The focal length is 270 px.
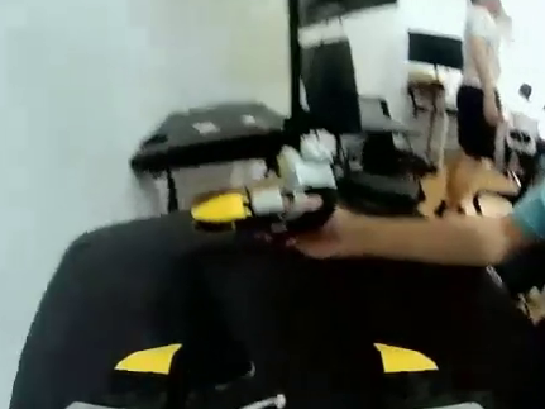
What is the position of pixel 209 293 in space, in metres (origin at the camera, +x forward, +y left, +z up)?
(0.313, 0.079, -0.109)

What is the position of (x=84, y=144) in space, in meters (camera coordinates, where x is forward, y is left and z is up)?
(0.567, 0.496, 0.170)

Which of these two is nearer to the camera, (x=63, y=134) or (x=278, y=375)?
(x=278, y=375)

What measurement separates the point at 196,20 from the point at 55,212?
6.582 ft

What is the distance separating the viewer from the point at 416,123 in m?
2.635

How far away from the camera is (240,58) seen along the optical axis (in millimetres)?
2016

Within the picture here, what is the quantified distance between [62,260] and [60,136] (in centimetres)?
27.6

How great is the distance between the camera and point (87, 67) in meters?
0.561

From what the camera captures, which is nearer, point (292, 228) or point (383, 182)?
point (292, 228)

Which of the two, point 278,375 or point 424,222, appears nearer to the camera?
point 278,375

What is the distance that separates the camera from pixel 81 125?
1.802ft

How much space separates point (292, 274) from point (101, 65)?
0.877 metres

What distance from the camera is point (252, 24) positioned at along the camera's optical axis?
1867 millimetres

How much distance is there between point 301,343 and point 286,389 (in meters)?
0.054

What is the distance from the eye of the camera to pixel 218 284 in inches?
12.85

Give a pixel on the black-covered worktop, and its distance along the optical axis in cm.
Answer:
(118, 267), 36.2 cm

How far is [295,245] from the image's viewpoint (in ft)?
1.172

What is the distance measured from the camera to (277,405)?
0.609ft
